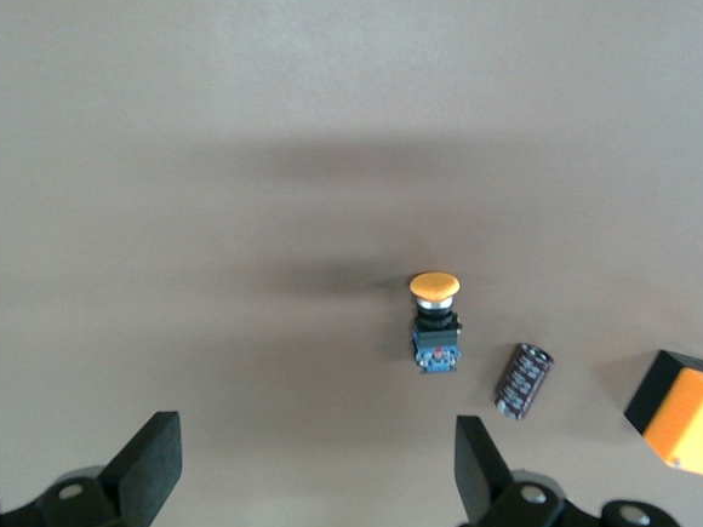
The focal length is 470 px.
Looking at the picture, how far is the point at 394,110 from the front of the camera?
1.134ft

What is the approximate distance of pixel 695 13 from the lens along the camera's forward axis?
0.327 meters

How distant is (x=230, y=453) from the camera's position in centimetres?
45.1

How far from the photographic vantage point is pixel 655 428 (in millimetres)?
407

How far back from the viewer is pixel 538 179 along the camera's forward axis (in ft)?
1.200

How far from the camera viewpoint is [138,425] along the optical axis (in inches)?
17.23

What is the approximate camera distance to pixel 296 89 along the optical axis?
339 mm

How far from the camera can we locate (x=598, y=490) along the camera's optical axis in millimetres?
478

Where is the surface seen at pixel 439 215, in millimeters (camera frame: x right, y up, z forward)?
(70, 39, 374)

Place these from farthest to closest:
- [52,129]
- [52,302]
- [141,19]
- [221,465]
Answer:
[221,465], [52,302], [52,129], [141,19]

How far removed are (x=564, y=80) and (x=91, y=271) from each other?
15.72 inches

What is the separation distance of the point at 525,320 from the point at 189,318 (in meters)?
0.290

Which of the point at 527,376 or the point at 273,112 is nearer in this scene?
the point at 273,112

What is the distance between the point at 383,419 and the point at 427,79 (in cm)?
30.0

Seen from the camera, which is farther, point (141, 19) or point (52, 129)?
point (52, 129)

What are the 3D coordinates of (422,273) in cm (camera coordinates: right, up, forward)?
(5.9, -0.8, 39.1)

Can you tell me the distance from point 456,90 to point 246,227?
19.1 centimetres

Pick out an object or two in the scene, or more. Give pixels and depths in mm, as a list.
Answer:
- button (435, 320): 375 mm
- dark cylinder (523, 382): 401 mm
